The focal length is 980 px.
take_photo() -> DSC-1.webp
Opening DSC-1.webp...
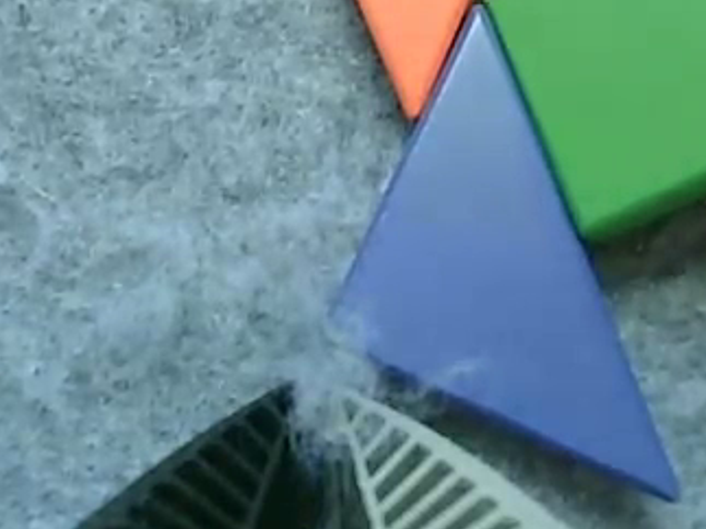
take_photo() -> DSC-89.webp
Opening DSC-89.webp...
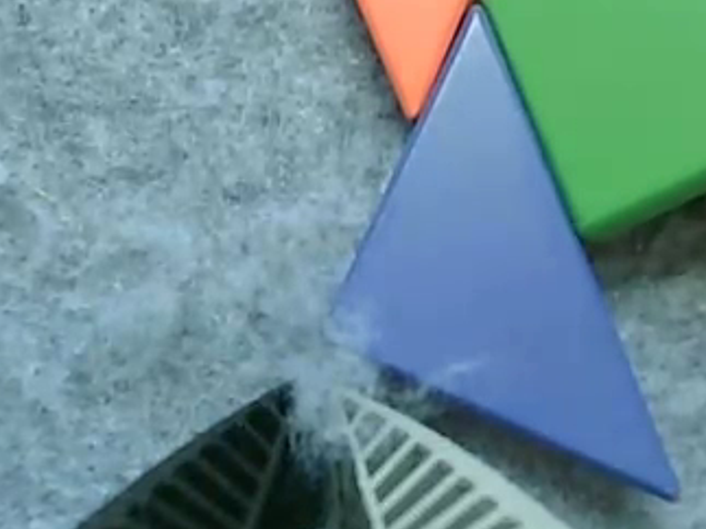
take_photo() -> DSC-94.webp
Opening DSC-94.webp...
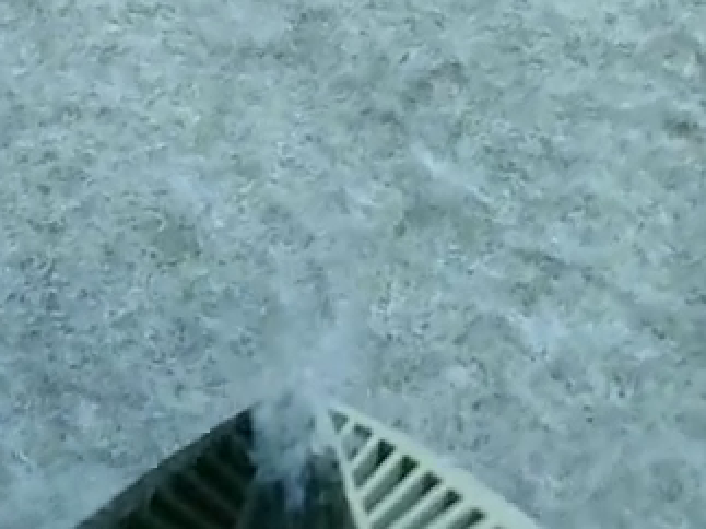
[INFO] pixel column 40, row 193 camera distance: 7 in
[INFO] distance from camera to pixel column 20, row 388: 6 in
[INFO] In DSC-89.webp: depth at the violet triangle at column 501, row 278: 5 in
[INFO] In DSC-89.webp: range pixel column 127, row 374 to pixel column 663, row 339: 3 in
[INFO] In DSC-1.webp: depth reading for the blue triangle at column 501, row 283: 5 in
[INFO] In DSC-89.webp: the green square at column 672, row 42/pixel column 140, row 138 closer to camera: the green square at column 672, row 42
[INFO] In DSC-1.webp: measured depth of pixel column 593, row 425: 5 in
